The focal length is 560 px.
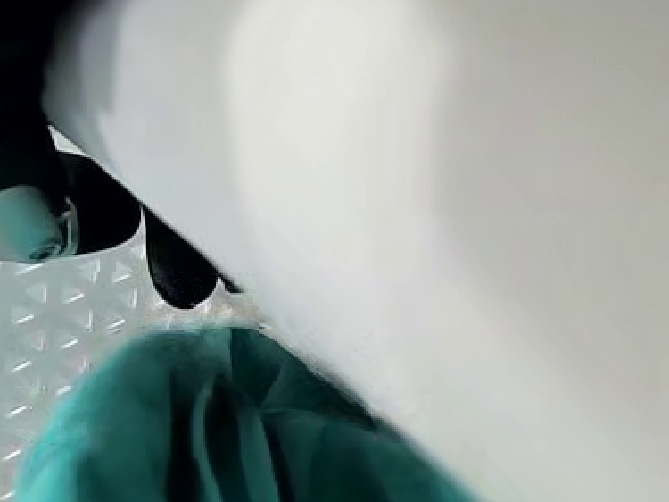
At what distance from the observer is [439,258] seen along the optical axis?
0.172 ft

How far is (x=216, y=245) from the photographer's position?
0.07m

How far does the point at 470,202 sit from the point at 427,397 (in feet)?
0.07

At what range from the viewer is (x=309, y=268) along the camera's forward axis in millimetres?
63

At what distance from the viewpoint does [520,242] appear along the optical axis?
0.161 feet

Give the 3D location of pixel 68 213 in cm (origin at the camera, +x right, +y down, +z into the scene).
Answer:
(-4.1, -0.6, 8.5)

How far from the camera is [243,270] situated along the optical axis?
0.235 feet

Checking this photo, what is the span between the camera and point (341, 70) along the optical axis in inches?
2.07

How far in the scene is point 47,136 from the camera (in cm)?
6.8

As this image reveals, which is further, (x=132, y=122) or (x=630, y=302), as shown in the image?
(x=132, y=122)

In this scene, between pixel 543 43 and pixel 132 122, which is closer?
pixel 543 43

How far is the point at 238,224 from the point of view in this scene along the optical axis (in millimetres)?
66

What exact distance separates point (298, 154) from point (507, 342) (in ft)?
0.09

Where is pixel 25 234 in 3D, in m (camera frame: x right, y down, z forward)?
(-0.044, -0.002, 0.079)

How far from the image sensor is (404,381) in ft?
0.20

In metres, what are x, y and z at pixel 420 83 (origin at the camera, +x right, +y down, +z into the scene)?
(0.007, -0.014, 0.050)

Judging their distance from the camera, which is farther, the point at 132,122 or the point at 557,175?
the point at 132,122

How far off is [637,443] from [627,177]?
0.02 meters

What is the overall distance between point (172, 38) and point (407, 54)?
2.5cm

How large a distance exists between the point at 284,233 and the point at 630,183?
32mm

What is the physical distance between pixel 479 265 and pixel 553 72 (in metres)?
0.02
